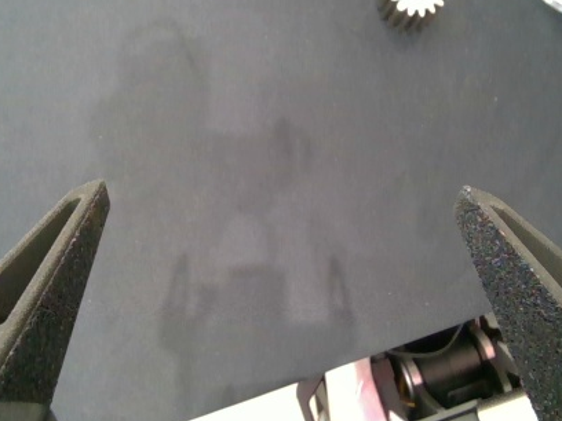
The distance between the lens and the spot at 506,113 is 35.1 cm.
Looking through the camera, the spot at 156,233 is about 31.7 cm away.
Measured from the camera, the spot at 43,0 is 32.0 cm away.
Measured point to point, the spot at 150,141 and the spot at 420,124 are 20.1 cm apart.
